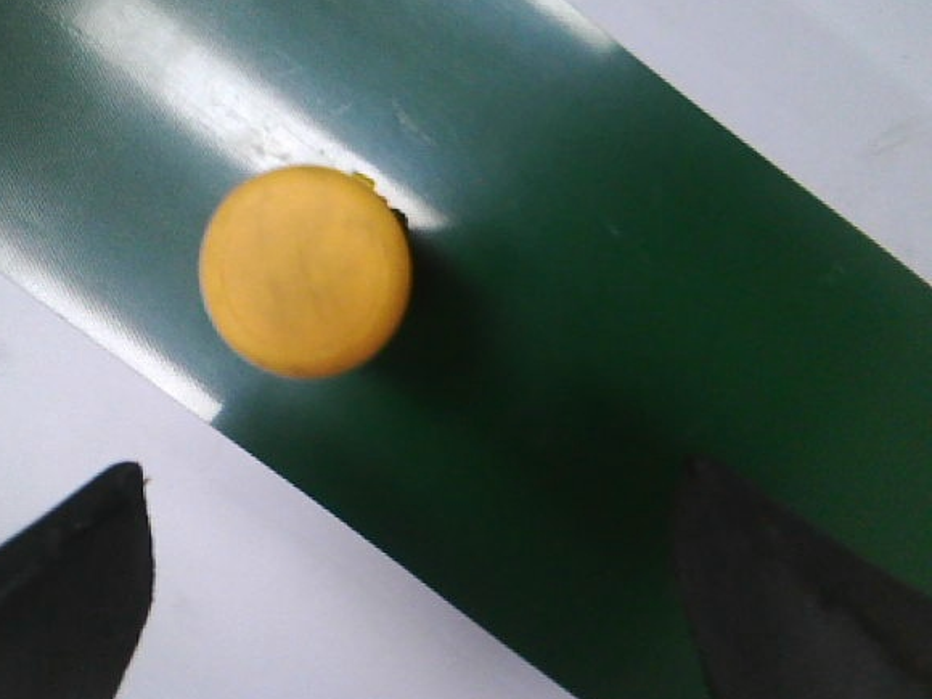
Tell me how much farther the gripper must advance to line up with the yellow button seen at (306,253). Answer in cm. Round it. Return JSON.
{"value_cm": 3}

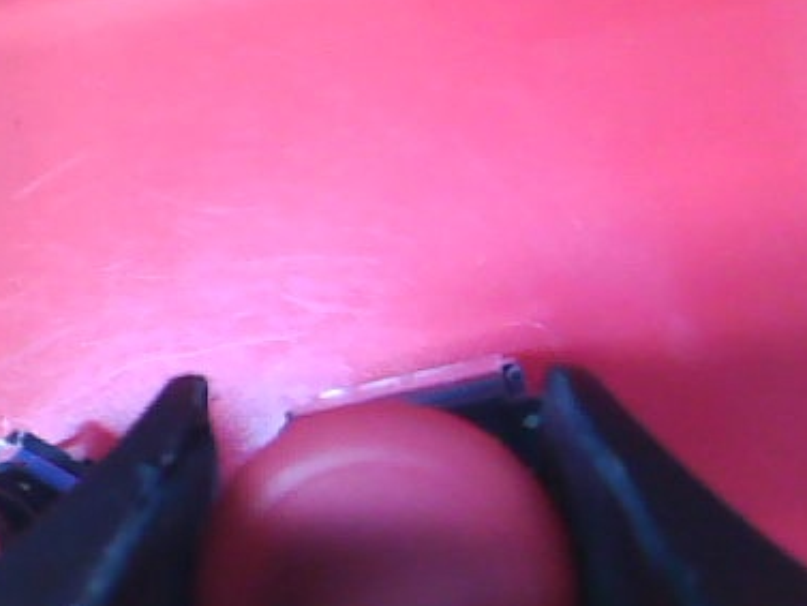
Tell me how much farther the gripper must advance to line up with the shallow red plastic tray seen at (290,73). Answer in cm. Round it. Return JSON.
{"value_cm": 11}

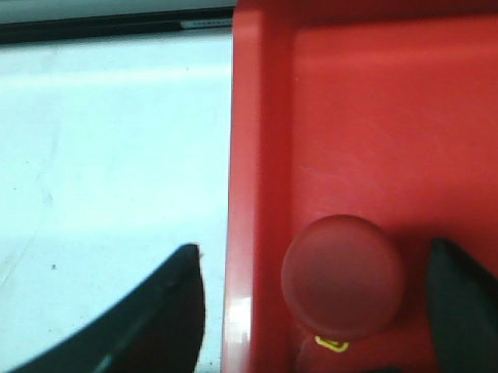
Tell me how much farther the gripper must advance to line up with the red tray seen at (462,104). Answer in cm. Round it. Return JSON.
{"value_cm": 14}

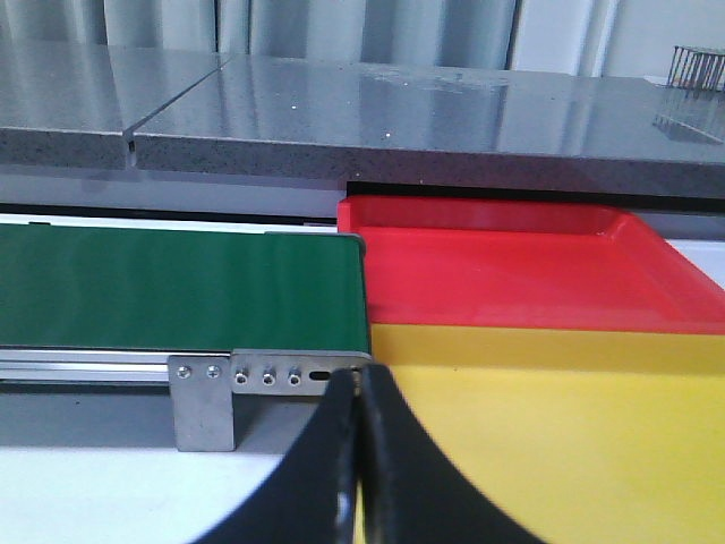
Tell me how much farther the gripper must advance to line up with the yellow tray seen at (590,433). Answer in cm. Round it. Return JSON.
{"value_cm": 20}

